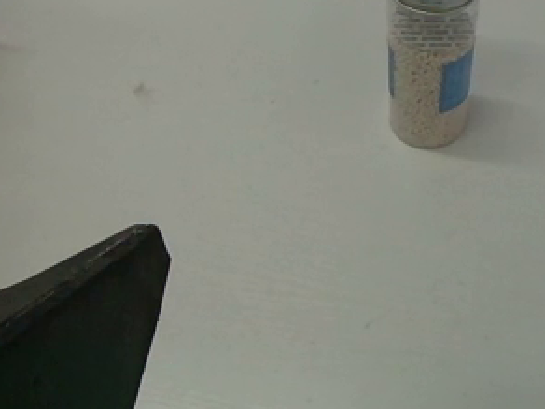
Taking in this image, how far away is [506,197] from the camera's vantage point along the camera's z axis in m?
0.504

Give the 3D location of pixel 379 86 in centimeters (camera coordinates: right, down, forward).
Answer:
(8.5, -9.3, 57.3)

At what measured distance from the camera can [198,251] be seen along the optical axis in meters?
0.517

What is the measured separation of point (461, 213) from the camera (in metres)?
0.503

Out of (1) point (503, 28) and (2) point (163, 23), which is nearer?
(1) point (503, 28)

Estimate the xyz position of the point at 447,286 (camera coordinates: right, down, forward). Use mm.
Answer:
(114, 53, 475)

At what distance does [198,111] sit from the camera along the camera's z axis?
22.97 inches

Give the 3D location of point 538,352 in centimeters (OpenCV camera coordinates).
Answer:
(16.4, 9.1, 44.3)

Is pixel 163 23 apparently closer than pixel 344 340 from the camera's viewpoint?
No

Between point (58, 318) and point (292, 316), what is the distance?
1.239ft

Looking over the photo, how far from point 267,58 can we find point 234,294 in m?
0.209

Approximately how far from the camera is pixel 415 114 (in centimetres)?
50.6

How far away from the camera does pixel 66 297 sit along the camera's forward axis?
0.368 ft

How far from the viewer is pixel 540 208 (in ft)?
1.624

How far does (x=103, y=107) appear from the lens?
1.966 ft

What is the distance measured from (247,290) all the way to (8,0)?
37.6 centimetres

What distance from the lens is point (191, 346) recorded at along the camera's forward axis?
48.1 centimetres

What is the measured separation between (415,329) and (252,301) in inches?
4.19

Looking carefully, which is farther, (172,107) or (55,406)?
(172,107)

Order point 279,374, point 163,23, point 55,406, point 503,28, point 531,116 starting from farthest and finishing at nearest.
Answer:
point 163,23
point 503,28
point 531,116
point 279,374
point 55,406

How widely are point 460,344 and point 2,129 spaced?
384 millimetres

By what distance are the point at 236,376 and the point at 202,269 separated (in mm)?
78

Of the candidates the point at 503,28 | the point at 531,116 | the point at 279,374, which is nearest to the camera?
the point at 279,374
